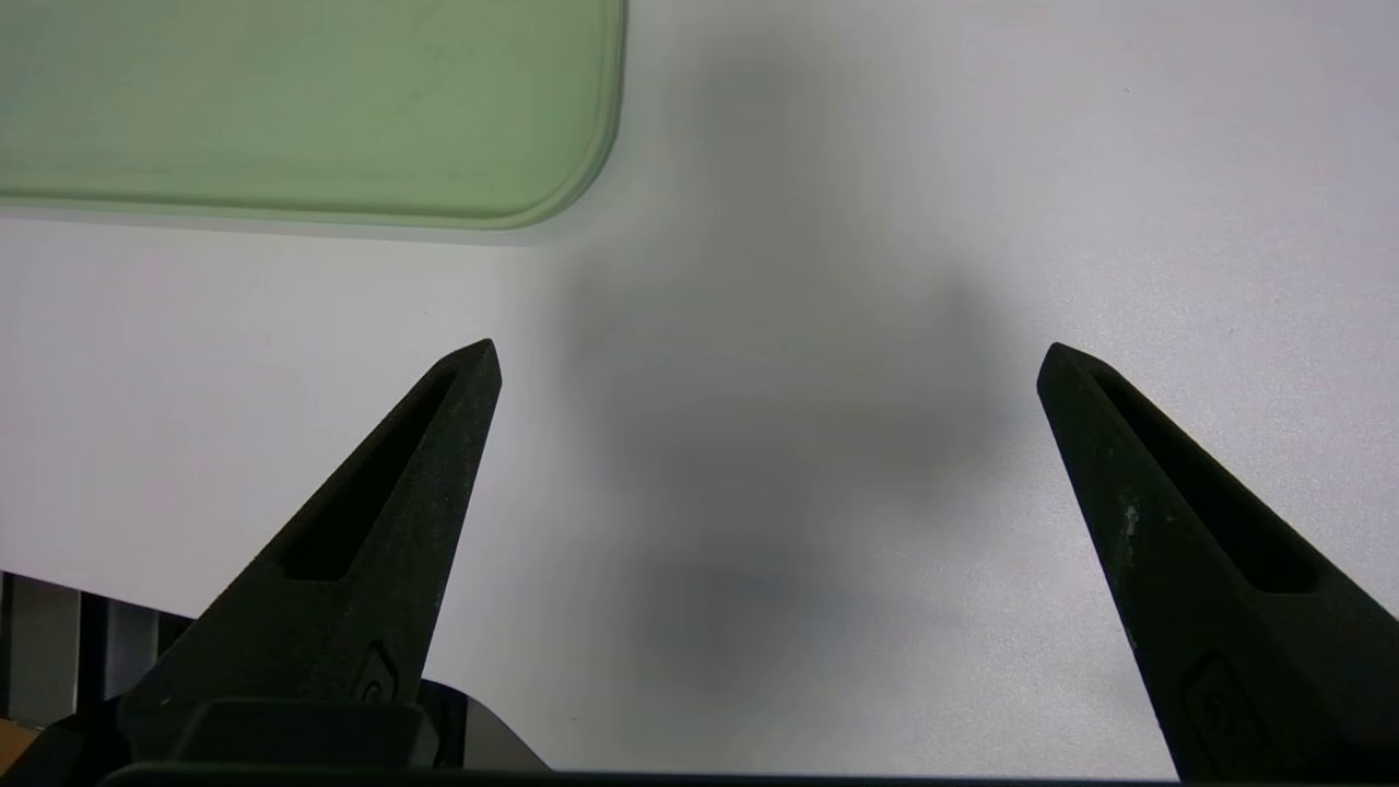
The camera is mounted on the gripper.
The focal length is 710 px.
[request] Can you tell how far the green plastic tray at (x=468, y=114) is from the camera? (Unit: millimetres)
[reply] Around 208 mm.
